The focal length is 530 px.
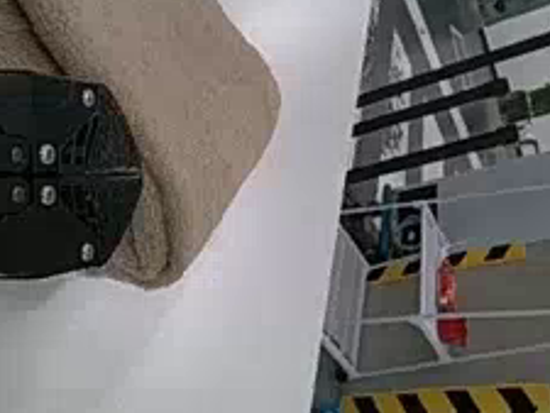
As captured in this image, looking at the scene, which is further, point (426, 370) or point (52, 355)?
point (426, 370)

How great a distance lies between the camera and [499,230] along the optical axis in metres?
2.28

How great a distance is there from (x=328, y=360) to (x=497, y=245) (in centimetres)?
87.9

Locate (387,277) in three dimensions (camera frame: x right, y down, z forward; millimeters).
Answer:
(516, 322, 2421)

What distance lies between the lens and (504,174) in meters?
2.48

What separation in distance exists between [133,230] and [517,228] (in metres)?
2.30

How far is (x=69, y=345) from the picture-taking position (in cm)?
24.4

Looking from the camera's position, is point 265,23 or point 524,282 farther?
point 524,282

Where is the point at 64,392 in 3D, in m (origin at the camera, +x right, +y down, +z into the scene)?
(-0.089, 0.078, 0.238)

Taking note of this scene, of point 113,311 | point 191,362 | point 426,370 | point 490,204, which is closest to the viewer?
point 113,311

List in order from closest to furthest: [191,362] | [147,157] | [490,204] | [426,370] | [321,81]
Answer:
[147,157], [191,362], [321,81], [426,370], [490,204]

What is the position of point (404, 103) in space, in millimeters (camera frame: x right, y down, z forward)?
(1039, -824, 4147)

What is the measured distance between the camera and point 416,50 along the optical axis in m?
5.01

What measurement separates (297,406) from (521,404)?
5.617ft

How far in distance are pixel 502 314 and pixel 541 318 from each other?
402mm

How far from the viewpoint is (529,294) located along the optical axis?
201.9 centimetres

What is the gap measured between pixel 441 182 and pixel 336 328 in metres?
1.05

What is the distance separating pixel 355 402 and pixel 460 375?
42.6 centimetres

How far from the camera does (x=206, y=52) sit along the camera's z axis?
29.4cm

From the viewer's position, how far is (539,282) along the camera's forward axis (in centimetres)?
203.0

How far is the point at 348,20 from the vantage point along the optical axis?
2.232 feet

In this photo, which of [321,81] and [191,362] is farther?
[321,81]

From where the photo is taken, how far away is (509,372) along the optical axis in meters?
1.86
